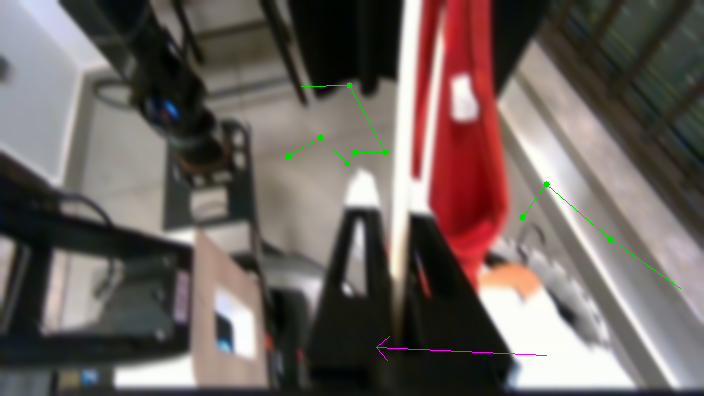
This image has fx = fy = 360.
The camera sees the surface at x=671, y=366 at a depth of 75.6 centimetres.
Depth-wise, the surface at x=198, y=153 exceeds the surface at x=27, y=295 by 35.7 centimetres.
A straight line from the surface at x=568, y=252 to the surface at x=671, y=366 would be 30.9 centimetres long.
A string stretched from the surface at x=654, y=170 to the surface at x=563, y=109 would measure 24.8 centimetres.
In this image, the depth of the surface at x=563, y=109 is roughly 88.4 centimetres.
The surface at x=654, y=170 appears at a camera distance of 72.7 centimetres.
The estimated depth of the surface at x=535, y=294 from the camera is 58.8 centimetres.
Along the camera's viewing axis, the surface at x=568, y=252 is 95.2 centimetres out.
